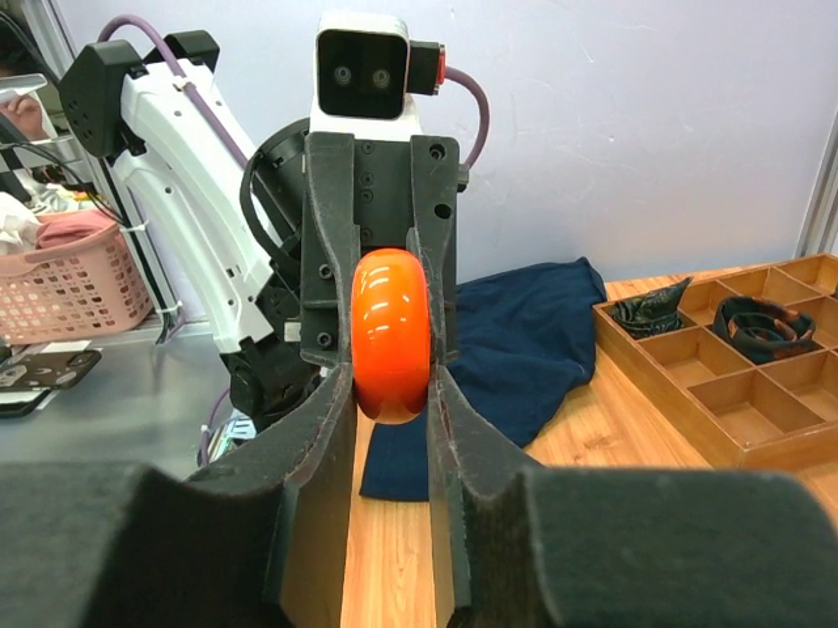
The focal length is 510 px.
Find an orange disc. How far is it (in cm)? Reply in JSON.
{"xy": [390, 314], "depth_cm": 12.5}
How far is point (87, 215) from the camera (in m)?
0.768
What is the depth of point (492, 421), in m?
0.548
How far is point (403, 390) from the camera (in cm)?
12.7
